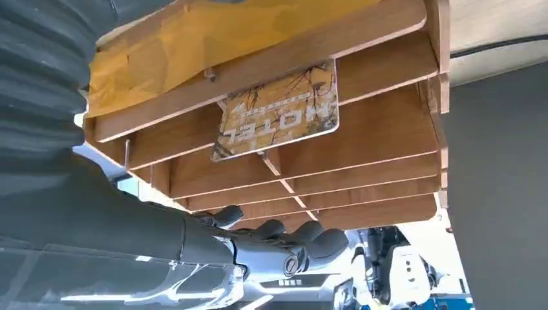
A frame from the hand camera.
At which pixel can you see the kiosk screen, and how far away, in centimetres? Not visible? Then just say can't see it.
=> can't see it
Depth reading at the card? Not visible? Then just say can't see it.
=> The card sits about 11.5 cm away.
